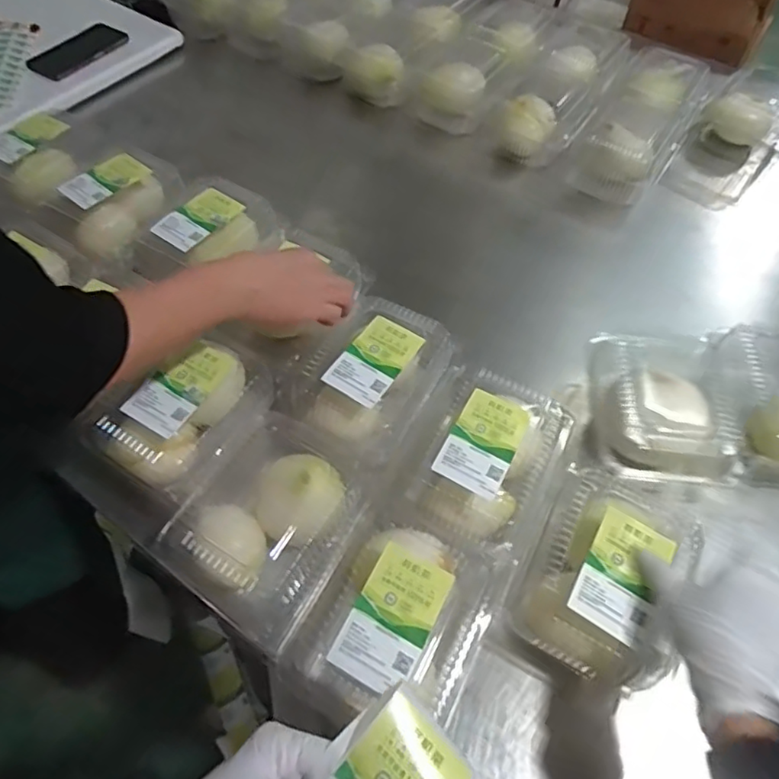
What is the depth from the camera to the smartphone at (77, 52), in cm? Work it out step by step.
Opposite edges: (35, 73), (119, 29)
Actual size across the line of sight ≈ 16.7 cm
Apparent size = sqrt((119 - 35)^2 + (73 - 29)^2) = 95 px
Focal length ≈ 600 px
Depth = focal length * actual size / apparent size = 600 * 16.7 / 95 = 105.5 cm
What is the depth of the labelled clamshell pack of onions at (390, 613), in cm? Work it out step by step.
Opposite edges: (420, 522), (332, 733)
Actual size across the line of sight ≈ 19.0 cm
Apparent size = sqrt((420 - 332)^2 + (733 - 522)^2) = 229 px
Depth = focal length * actual size / apparent size = 600 * 19.0 / 229 = 49.8 cm
